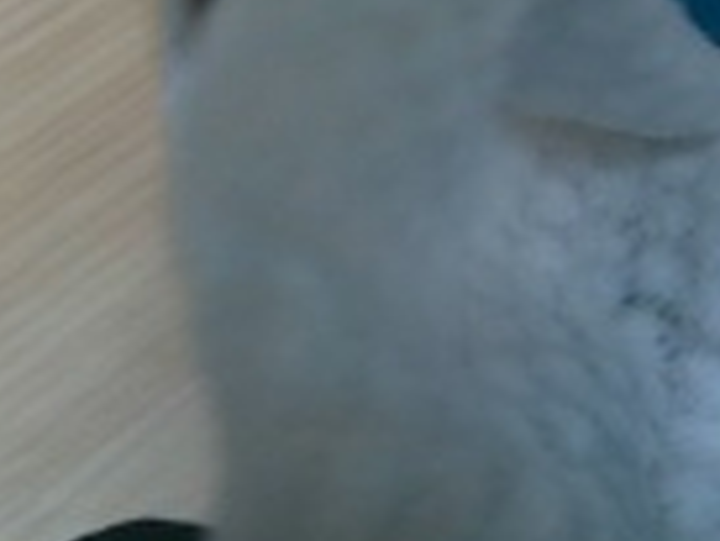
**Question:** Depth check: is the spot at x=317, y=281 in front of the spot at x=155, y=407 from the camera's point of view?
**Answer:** Yes.

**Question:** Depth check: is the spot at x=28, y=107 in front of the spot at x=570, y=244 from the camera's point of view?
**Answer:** No.

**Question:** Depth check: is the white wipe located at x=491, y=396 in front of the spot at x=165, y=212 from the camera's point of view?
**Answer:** Yes.

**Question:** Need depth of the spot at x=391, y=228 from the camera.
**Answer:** 64 mm.

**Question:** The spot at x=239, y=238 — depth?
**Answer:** 62 mm.

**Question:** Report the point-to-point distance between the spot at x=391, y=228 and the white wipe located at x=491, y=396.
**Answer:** 11 mm.

